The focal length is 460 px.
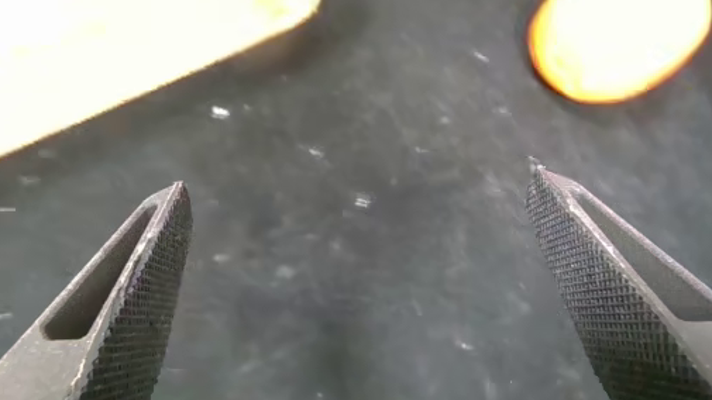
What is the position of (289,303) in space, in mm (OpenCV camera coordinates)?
(-33, 51, 223)

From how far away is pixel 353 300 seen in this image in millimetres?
229

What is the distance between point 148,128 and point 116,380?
188mm

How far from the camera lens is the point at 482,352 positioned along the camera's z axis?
0.23 meters

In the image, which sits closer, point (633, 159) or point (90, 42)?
point (90, 42)

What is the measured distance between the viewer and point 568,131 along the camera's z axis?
27.9 centimetres

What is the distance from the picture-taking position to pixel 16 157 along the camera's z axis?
0.719 ft

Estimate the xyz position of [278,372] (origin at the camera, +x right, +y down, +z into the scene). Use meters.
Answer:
(-0.037, 0.082, 0.213)

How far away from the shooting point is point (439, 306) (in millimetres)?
235

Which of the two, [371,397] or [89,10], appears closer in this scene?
[89,10]

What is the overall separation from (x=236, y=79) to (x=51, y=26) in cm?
9.6

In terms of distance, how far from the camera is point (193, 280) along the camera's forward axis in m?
0.22

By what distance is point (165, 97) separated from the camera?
24.2cm

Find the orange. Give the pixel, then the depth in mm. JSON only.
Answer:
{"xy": [621, 26], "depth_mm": 230}

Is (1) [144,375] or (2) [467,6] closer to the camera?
(1) [144,375]

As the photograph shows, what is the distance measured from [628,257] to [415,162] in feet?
0.55

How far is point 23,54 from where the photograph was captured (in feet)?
0.57

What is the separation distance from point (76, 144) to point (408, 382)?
8.16 inches
